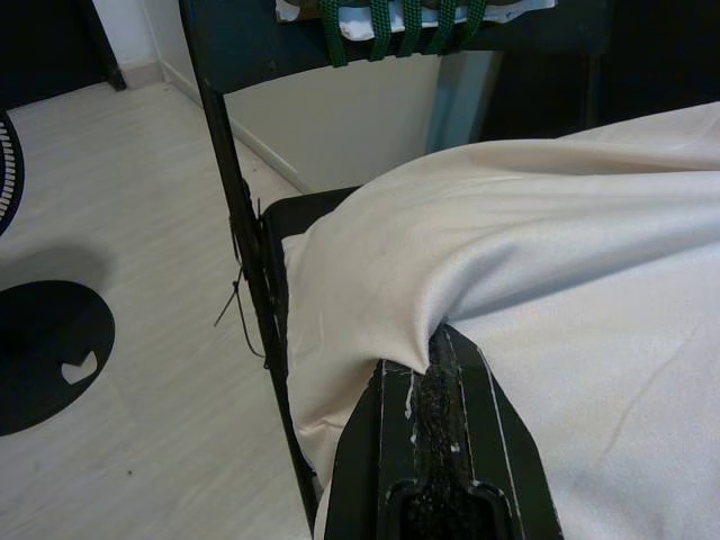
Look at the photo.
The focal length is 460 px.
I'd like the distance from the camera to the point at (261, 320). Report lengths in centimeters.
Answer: 51.8 centimeters
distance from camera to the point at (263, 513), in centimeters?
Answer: 73.7 centimeters
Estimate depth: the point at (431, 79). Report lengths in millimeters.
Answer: 676 millimeters
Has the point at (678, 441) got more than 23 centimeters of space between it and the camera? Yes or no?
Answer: No
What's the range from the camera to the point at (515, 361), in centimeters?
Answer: 10.5 centimeters
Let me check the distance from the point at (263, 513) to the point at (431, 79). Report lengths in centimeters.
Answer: 72.5 centimeters
